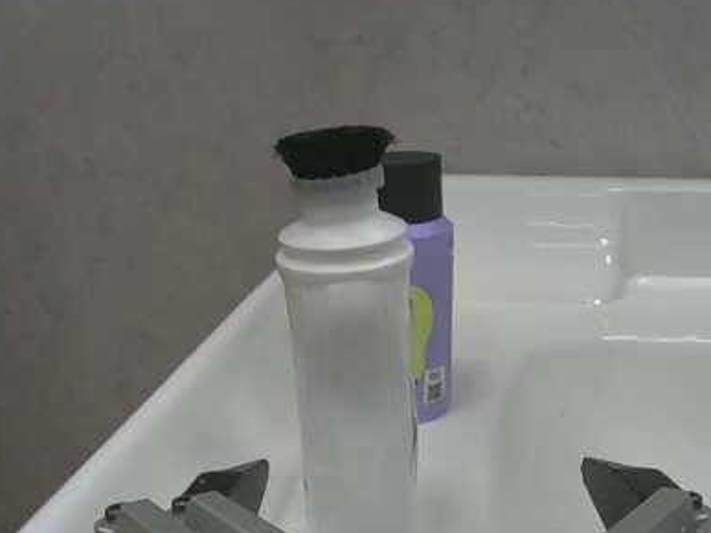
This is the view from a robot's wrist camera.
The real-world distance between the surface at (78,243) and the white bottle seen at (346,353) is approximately 48.5cm.
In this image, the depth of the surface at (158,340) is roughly 64.5cm.
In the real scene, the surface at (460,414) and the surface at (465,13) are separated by 30.0cm, point to point.
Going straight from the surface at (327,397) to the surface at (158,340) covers 45.9cm.
